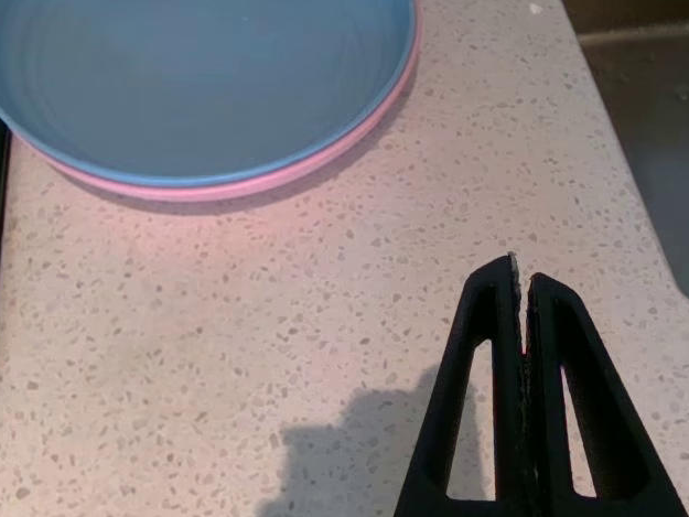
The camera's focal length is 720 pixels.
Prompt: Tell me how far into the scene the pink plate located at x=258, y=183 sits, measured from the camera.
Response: 0.302 meters.

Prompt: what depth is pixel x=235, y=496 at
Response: 0.253 meters.

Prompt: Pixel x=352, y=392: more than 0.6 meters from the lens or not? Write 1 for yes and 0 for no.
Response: 0

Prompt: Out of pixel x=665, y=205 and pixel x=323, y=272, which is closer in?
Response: Pixel x=323, y=272.

